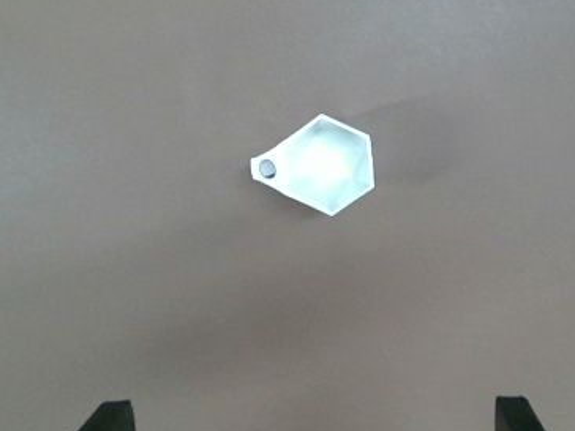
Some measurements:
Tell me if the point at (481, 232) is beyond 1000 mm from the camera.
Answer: No.
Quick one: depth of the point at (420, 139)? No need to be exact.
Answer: 61 cm.
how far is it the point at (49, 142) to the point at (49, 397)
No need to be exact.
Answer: 29 cm.
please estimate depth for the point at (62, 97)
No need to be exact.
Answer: 66 cm.
